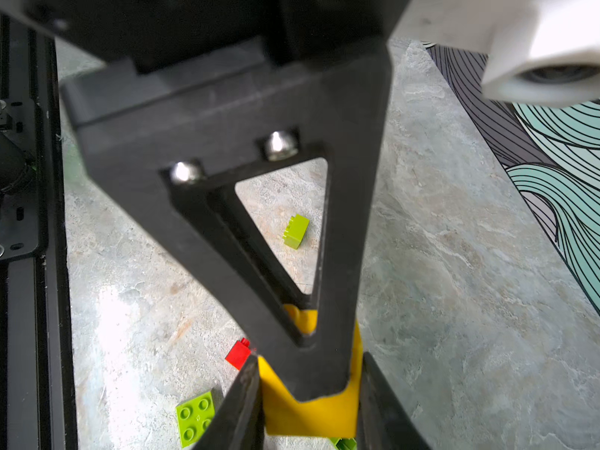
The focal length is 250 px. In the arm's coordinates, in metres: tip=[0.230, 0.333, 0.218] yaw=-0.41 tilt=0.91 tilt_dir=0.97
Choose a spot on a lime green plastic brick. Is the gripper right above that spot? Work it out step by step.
Lime green plastic brick: pixel (297, 225)
Where the gripper would land: (307, 366)
Gap right in the image ≈ 0.034 m (as if seen from straight overhead; perspective puts the point's pixel left of the landing spot)
Gap up in the image ≈ 0.138 m
Image right, in the arm's axes = (cos(yaw), sin(yaw)) = (cos(-0.41), sin(-0.41)) = (0.917, -0.399)
Image up, in the arm's axes = (-sin(yaw), cos(yaw)) = (0.399, 0.917)
Move = gap right × image right + gap up × image up = 0.034 × (0.917, -0.399) + 0.138 × (0.399, 0.917) = (0.086, 0.113) m
Goal = tip + move = (0.230, 0.333) + (0.086, 0.113) = (0.316, 0.446) m
Length of the move = √(0.086² + 0.113²) = 0.142 m
Lined up (within 0.02 m)? 0.142 ≥ 0.02, so no
